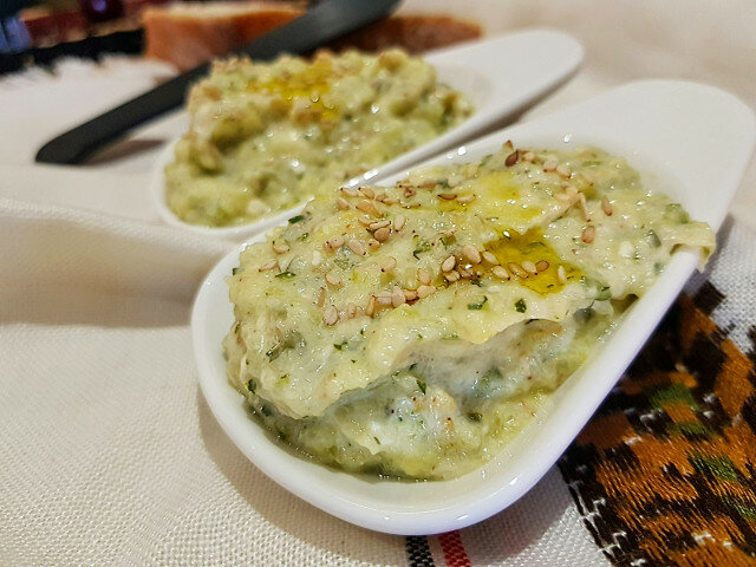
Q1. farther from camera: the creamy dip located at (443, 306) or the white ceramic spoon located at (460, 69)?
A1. white ceramic spoon

